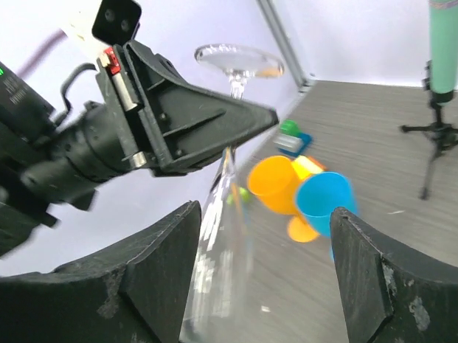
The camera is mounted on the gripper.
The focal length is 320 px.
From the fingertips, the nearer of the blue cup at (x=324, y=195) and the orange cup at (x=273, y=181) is the blue cup.
